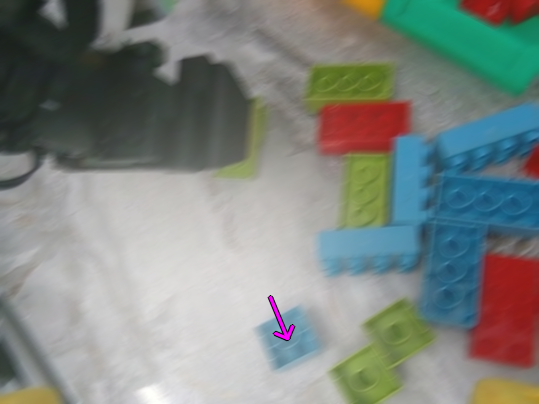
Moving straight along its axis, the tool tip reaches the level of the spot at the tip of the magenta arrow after 15.5cm.
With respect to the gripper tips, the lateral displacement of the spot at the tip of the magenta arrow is 1.7cm right.
